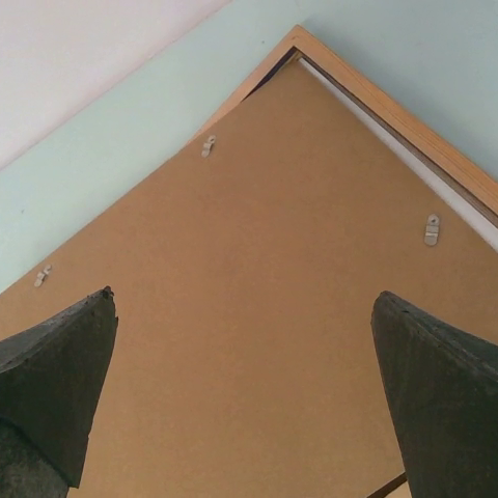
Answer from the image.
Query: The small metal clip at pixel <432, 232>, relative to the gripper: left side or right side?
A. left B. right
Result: B. right
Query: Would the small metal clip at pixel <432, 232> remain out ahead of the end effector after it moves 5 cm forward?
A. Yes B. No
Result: A. Yes
